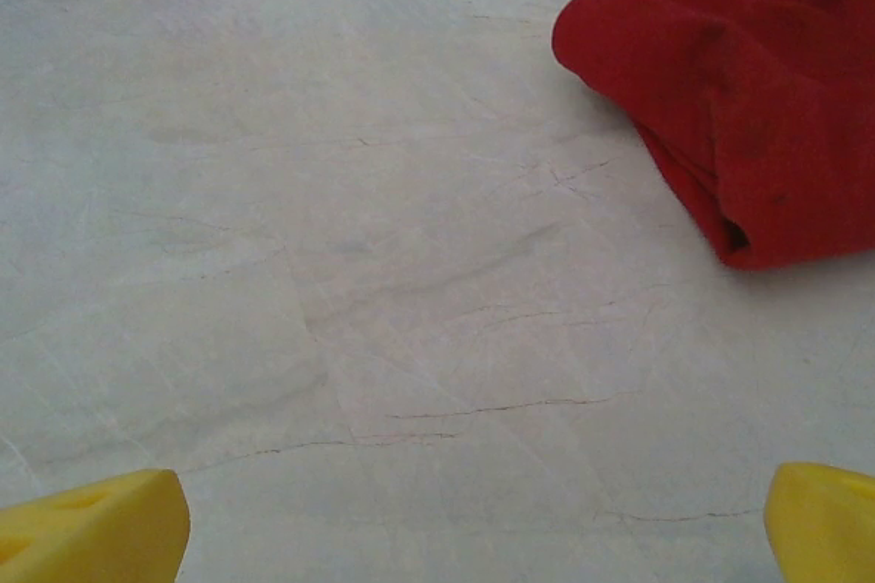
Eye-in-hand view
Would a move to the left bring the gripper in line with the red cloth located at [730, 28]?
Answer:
no
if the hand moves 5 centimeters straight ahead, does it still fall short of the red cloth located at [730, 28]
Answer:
yes
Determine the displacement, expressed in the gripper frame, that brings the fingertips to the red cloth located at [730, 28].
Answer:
right 8.2 centimeters, then up 6.3 centimeters, then forward 13.1 centimeters
